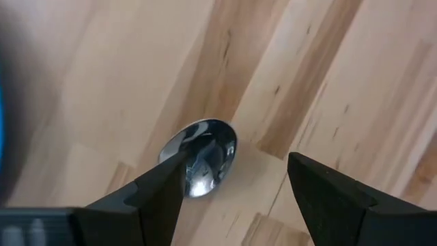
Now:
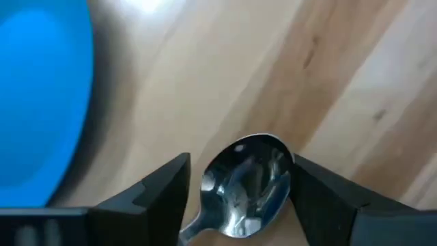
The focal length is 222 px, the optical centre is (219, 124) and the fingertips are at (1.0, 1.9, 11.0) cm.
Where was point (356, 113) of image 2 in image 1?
[262, 91]
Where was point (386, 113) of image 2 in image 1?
[280, 88]
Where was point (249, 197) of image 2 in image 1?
[212, 168]
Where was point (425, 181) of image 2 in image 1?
[305, 127]
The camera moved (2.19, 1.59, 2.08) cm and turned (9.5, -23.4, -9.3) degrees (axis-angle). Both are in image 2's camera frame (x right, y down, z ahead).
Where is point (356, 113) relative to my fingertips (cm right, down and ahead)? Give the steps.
Match in image 1: (262, 91)
Lens distortion: small
Without the rotation = (262, 91) rotated by (-9.5, 23.4, 9.3) degrees = (372, 143)
Disparity in y = 143 - 113 = 30 px
Pixels from centre = 143 - 124 = 19 px
Depth = (focal length · move down - pixels from centre · move ahead) / disparity = (222 · 1.59 - 19 · 2.08) / 30 = (352.98 - 39.52) / 30 = 313.46 / 30 = 10.4 cm
Right of the camera = (x - centre x) · depth / focal length = (356 - 219) · 10.4 / 222 = 6.4 cm
Down from the camera = (y - centre y) · depth / focal length = (113 - 124) · 10.4 / 222 = -0.5 cm
Offset = (right, down, depth) - fingertips = (6.4, -0.5, 10.4) - (1.0, 1.9, 11.0) = (5.4, -2.4, -0.6) cm
If I closed now, would that point be between the fingertips? no
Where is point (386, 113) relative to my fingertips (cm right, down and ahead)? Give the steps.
Match in image 1: (280, 88)
Lens distortion: small
Without the rotation = (280, 88) rotated by (-9.5, 23.4, 9.3) degrees = (399, 143)
Disparity in y = 143 - 113 = 30 px
Pixels from centre = 143 - 124 = 19 px
Depth = (focal length · move down - pixels from centre · move ahead) / disparity = (222 · 1.59 - 19 · 2.08) / 30 = (352.98 - 39.52) / 30 = 313.46 / 30 = 10.4 cm
Right of the camera = (x - centre x) · depth / focal length = (386 - 219) · 10.4 / 222 = 7.8 cm
Down from the camera = (y - centre y) · depth / focal length = (113 - 124) · 10.4 / 222 = -0.5 cm
Offset = (right, down, depth) - fingertips = (7.8, -0.5, 10.4) - (1.0, 1.9, 11.0) = (6.8, -2.4, -0.6) cm
If I closed now, would that point be between the fingertips? no
